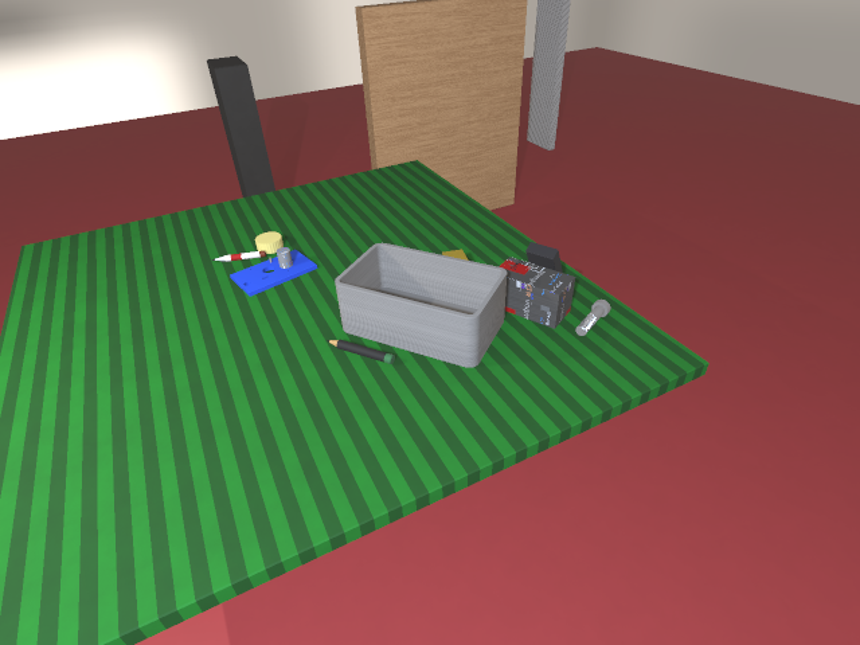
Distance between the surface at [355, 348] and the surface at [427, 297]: 203 millimetres
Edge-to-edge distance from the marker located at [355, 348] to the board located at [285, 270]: 243 millimetres
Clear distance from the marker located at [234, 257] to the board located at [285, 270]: 30 millimetres
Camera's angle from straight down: 53°
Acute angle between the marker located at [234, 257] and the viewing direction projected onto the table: 80°
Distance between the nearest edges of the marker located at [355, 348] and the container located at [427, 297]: 32 millimetres
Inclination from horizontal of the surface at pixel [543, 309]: 90°
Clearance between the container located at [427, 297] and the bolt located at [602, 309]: 130 millimetres
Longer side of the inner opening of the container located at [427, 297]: 256 millimetres
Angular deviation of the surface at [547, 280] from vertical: 90°
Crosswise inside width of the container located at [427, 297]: 145 millimetres
